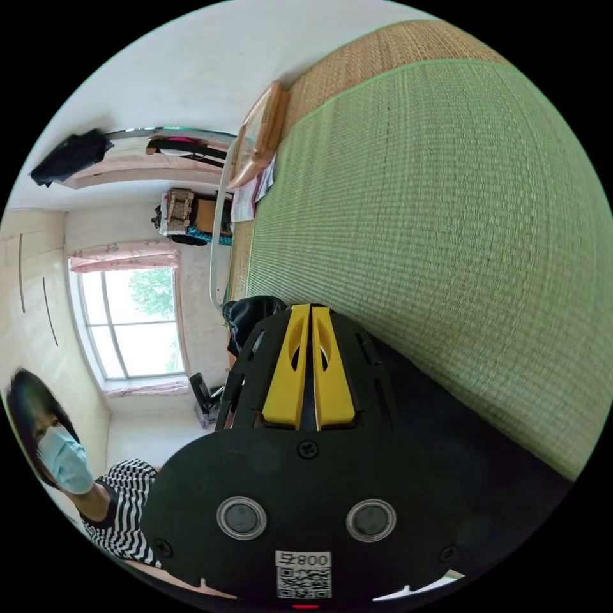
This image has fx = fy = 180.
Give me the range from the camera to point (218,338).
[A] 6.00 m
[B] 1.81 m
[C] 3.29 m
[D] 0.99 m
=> [C]
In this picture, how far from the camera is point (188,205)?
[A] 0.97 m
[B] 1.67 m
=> [B]
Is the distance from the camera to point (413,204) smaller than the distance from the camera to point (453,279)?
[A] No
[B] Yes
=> [A]
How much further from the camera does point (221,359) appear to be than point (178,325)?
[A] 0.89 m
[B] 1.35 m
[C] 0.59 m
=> [C]
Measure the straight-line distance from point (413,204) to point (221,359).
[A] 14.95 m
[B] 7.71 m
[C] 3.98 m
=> [C]
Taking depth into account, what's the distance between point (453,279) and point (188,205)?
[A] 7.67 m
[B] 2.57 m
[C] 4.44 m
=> [B]
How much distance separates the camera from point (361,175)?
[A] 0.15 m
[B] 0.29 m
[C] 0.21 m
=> [C]
